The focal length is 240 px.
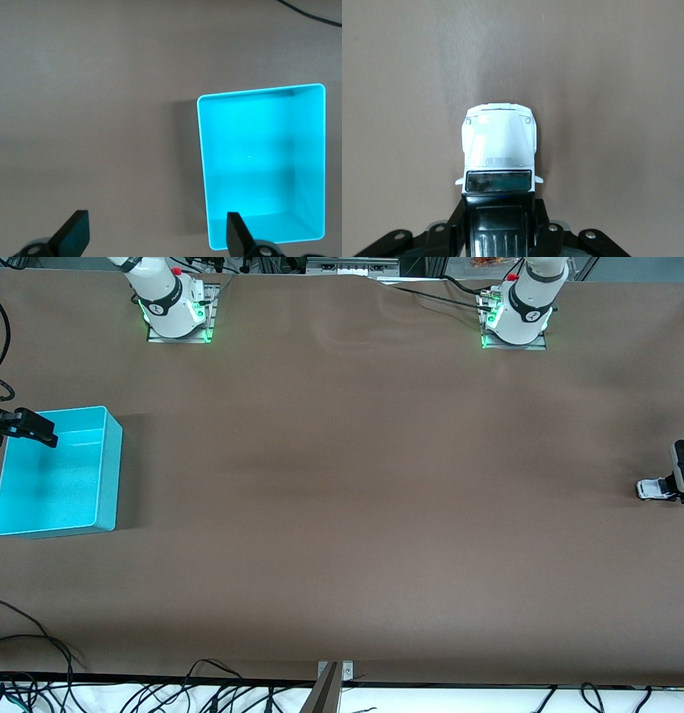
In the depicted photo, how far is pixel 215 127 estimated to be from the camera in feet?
1.750

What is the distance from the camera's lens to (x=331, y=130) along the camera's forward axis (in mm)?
530

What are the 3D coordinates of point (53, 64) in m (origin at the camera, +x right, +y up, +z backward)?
(-0.258, 0.141, -0.521)

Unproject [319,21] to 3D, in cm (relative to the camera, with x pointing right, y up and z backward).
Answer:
(32.2, 23.2, -50.0)

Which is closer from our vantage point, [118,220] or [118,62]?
[118,62]

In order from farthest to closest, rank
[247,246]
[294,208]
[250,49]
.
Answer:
[294,208] > [250,49] > [247,246]

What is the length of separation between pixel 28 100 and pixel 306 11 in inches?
25.33

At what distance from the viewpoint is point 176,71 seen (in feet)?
1.703

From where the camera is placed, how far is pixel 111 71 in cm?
52.1

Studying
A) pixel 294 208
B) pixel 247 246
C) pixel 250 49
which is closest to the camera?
pixel 247 246

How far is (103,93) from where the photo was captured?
528mm

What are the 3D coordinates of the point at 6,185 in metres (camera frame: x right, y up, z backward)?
(-0.391, -0.136, -0.558)

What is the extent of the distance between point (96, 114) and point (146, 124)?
115 mm

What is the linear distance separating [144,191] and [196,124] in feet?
0.659

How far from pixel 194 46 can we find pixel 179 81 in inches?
3.17

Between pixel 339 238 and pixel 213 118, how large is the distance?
0.432 meters

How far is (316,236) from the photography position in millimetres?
463

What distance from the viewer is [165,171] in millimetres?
548

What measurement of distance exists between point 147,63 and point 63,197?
1.225 feet

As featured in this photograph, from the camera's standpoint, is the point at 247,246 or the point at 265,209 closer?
the point at 247,246

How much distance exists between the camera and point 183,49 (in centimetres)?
51.3

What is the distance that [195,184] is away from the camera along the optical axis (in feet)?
1.805

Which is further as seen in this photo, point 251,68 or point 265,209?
point 265,209
